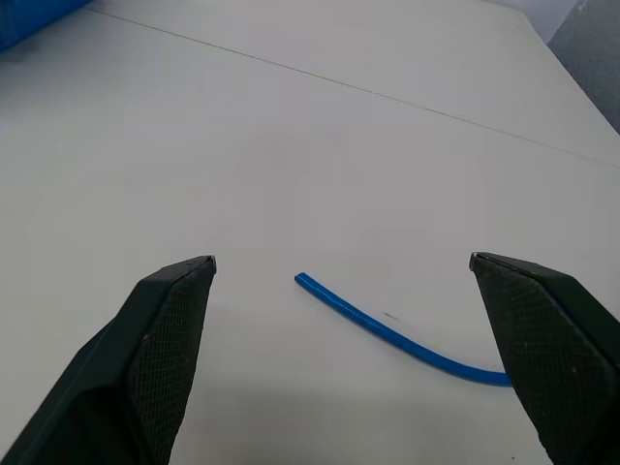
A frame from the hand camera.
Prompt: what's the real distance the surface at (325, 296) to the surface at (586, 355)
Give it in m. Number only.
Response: 0.097

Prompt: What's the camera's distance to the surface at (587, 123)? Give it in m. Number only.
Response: 0.346

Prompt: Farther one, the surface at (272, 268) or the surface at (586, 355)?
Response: surface at (272, 268)

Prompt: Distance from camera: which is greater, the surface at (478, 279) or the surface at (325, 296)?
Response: surface at (325, 296)

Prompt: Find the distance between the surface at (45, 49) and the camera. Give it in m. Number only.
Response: 0.231

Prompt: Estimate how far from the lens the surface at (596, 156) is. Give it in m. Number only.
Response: 0.303

